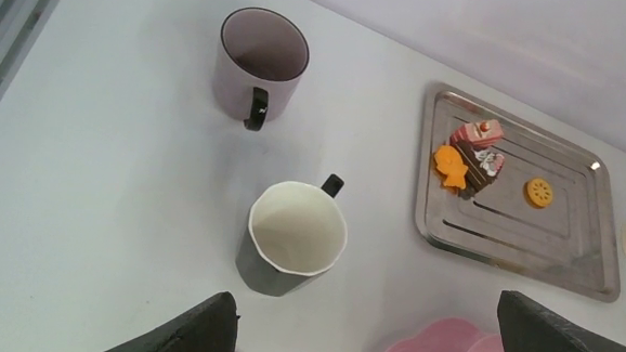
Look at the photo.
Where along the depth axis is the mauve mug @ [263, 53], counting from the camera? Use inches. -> about 20 inches
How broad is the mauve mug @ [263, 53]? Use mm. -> about 77 millimetres
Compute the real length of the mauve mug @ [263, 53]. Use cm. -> about 12 centimetres
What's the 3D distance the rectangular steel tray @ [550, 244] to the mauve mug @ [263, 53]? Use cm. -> about 46 centimetres
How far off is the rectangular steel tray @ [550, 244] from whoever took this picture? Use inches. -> about 26 inches
